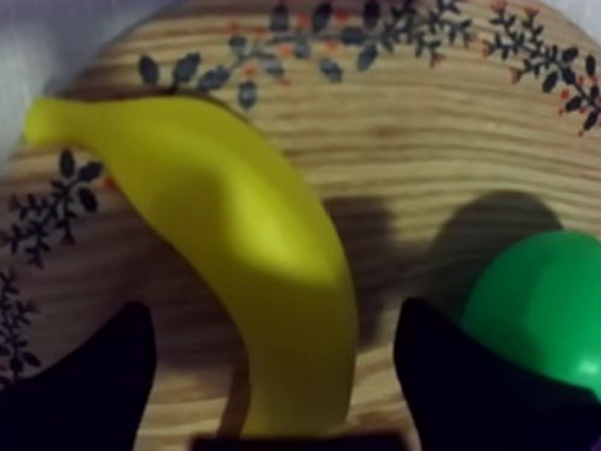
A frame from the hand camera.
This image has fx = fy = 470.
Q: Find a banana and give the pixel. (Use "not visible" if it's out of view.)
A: (x=239, y=229)
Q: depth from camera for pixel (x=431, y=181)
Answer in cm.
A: around 15 centimetres
